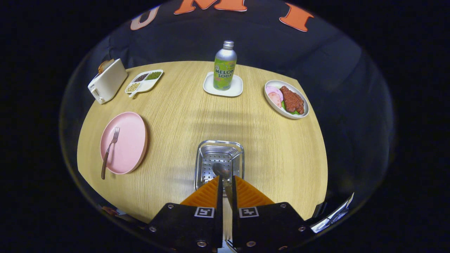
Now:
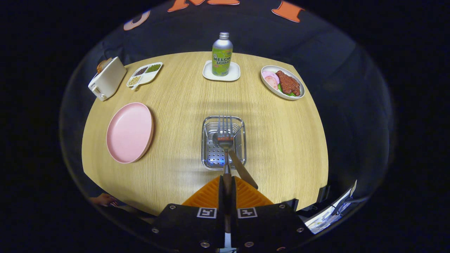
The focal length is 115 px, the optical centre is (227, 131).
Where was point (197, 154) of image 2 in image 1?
[191, 173]
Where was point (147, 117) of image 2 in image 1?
[142, 129]
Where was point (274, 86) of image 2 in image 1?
[277, 103]
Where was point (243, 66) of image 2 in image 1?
[246, 81]
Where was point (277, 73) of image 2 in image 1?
[281, 89]
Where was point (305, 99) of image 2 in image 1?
[308, 117]
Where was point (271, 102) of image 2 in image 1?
[274, 121]
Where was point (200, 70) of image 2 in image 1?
[201, 82]
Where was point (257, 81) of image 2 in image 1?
[260, 98]
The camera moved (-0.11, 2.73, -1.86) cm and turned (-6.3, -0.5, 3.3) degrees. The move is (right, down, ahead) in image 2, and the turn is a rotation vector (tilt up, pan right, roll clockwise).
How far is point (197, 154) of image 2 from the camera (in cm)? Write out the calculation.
In image 1: (191, 173)
Lens distortion: too large to triangulate
Depth ≈ 27.4 cm
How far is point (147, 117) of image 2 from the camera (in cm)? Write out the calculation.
In image 1: (142, 129)
Lens distortion: too large to triangulate
Depth ≈ 27.9 cm
